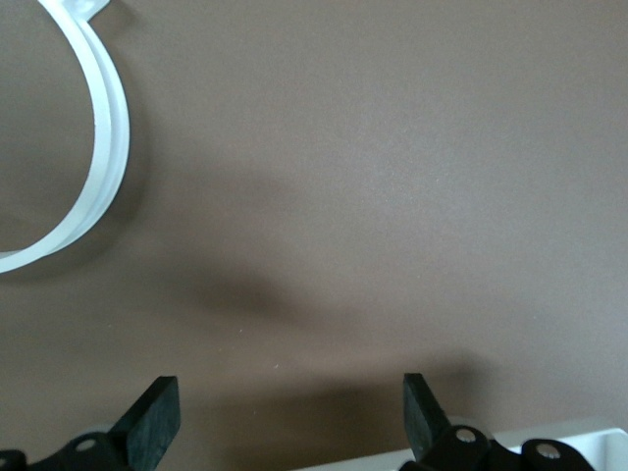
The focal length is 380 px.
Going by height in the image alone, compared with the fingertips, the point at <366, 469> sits lower.
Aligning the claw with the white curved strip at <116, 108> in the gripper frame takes 9.4 cm left and 12.7 cm up.
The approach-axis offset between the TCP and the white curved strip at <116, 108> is 4.2 cm.
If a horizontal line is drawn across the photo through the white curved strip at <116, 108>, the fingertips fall below it.
